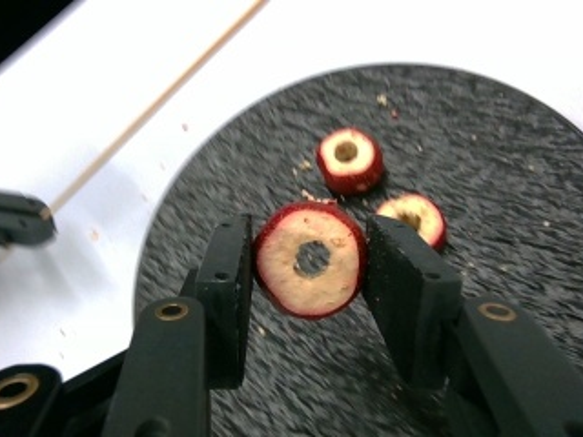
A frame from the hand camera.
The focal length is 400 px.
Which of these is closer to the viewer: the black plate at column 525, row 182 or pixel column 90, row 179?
the black plate at column 525, row 182
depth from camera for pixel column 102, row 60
approximately 13.3 inches
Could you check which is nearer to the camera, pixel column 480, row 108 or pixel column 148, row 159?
pixel column 480, row 108
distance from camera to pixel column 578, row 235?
approximately 5.9 inches
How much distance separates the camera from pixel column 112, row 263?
approximately 9.2 inches
